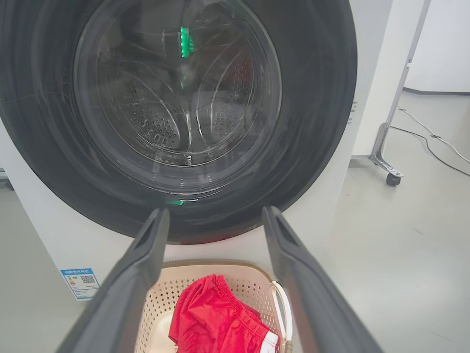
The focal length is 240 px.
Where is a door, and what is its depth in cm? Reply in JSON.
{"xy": [315, 122], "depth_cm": 33.0}
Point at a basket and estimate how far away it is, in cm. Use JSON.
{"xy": [165, 293], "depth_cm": 49.8}
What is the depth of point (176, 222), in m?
0.398
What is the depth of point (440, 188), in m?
0.977
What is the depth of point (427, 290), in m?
0.575
